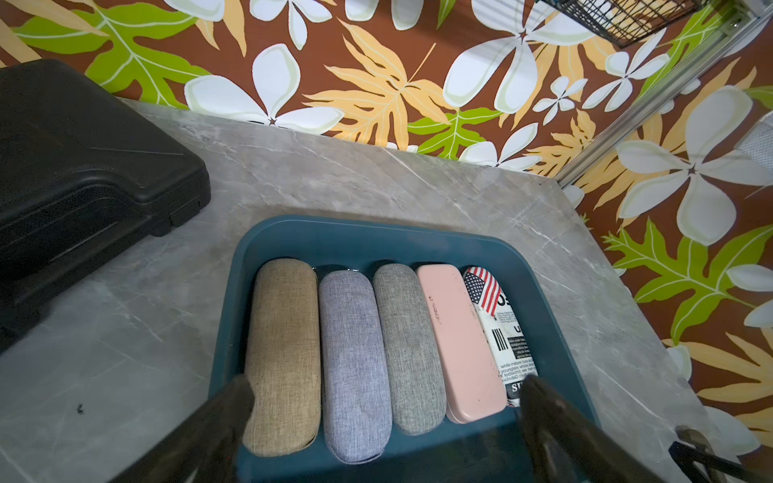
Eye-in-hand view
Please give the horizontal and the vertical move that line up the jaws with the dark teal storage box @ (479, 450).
99 millimetres to the right, 225 millimetres down

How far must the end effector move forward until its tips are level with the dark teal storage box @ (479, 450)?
97 millimetres

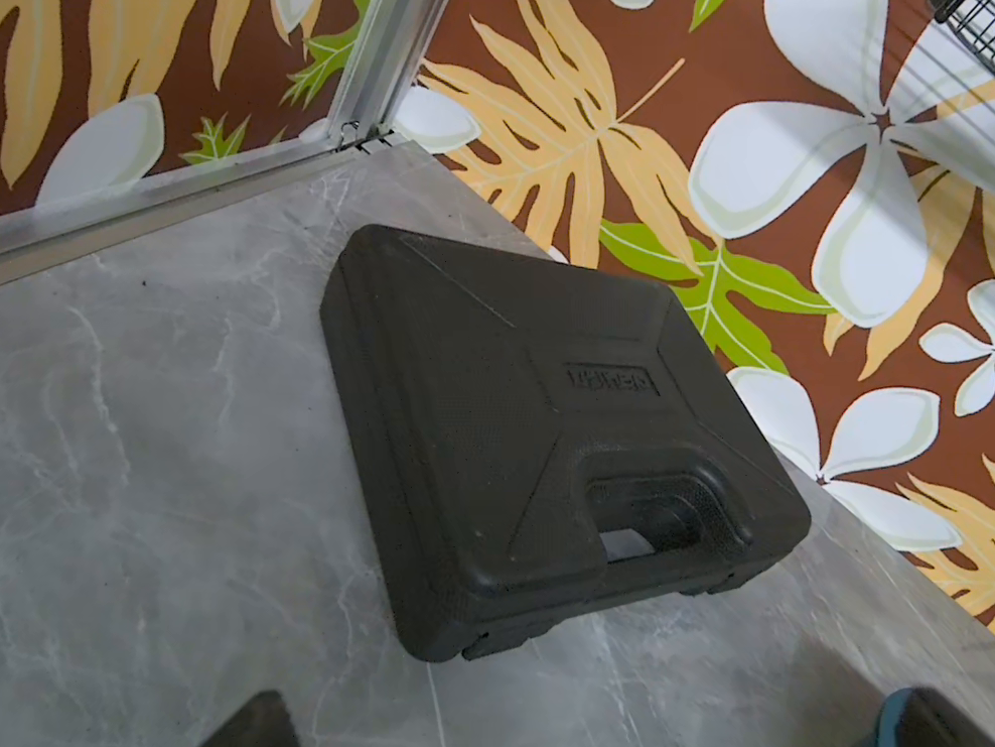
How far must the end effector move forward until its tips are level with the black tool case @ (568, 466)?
175 millimetres

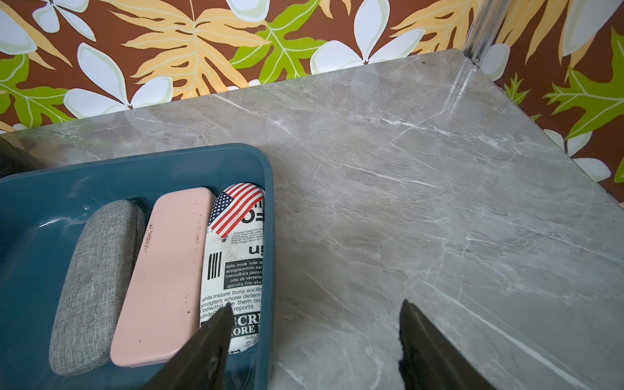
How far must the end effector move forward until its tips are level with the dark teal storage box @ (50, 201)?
179 millimetres

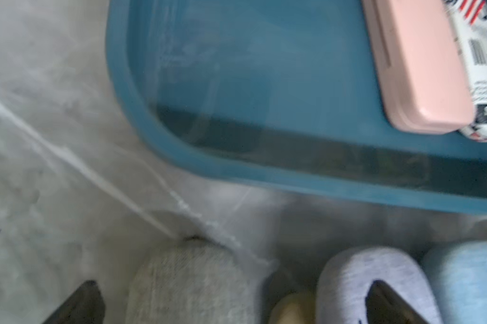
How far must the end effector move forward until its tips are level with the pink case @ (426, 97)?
153 millimetres

